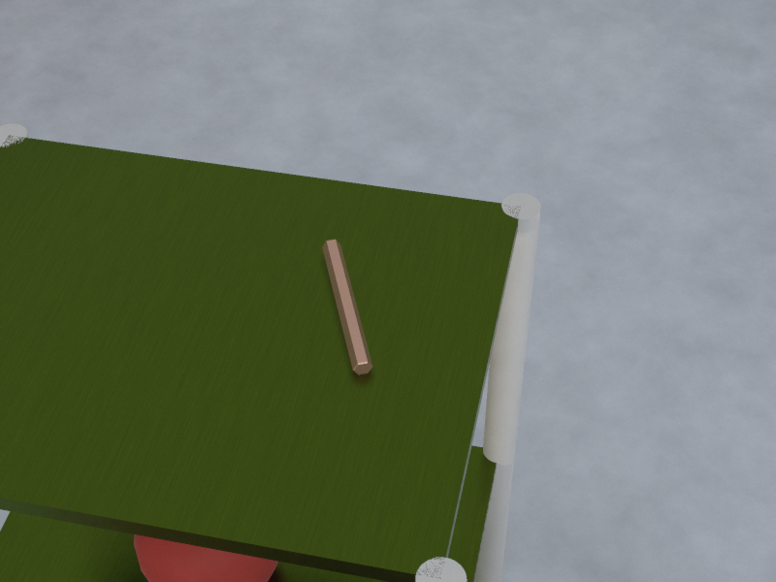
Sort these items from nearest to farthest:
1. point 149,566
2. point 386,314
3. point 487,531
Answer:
point 386,314
point 149,566
point 487,531

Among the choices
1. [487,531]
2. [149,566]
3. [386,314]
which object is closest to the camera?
[386,314]

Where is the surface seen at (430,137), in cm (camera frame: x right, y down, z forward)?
(4.5, -16.6, 136.9)

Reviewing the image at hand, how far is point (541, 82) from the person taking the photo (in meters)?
1.435

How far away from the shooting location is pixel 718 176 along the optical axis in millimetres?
1321

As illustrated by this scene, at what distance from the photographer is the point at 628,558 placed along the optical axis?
100.0 cm

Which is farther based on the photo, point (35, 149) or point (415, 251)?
point (35, 149)

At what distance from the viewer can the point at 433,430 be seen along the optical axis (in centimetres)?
55.5

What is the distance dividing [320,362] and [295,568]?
21.0 cm

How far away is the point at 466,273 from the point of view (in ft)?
2.044

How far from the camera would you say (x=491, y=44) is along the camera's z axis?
148.8 cm

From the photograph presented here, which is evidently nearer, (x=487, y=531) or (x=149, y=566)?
(x=149, y=566)

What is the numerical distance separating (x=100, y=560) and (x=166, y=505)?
246mm

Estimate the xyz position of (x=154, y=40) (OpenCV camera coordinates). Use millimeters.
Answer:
(-275, -296, 1498)

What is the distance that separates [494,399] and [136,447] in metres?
0.270

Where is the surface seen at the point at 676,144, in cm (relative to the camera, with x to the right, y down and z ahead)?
(30.8, -15.7, 135.8)

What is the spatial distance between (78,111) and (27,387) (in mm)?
884

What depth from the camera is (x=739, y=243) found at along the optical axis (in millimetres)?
1249

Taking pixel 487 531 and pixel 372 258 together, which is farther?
pixel 487 531

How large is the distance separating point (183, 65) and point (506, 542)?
28.51 inches

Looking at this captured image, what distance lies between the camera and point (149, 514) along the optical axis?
1.724ft

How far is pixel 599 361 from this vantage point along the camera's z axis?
114.4 cm

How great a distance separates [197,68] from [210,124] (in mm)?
107
